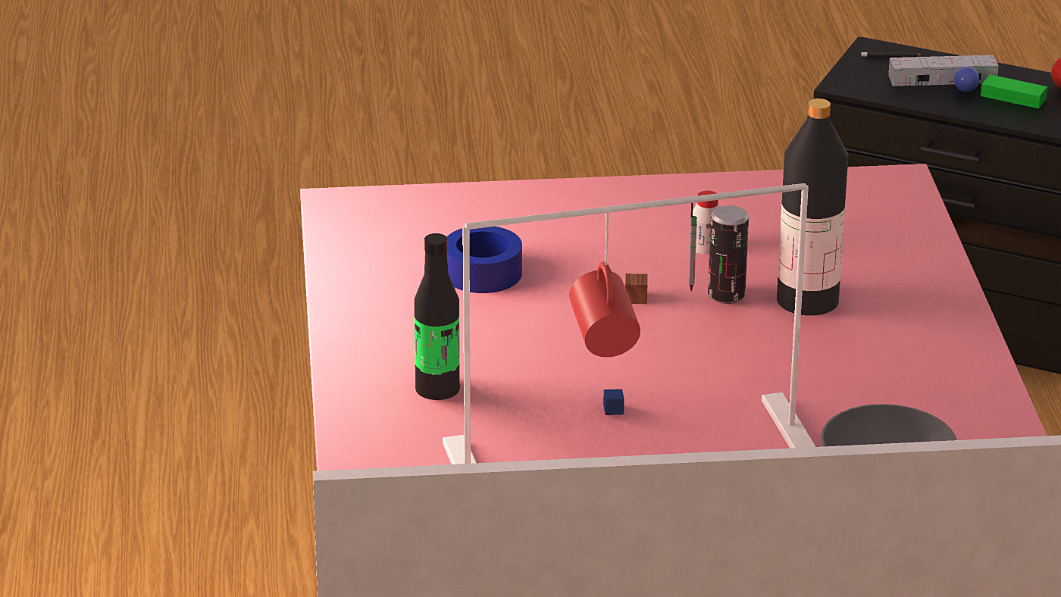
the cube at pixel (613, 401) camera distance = 4.0m
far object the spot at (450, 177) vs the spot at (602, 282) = the spot at (450, 177)
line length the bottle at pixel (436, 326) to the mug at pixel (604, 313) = 0.3m
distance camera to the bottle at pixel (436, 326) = 4.0m
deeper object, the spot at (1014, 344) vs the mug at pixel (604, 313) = the spot at (1014, 344)
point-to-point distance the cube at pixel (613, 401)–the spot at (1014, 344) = 1.8m
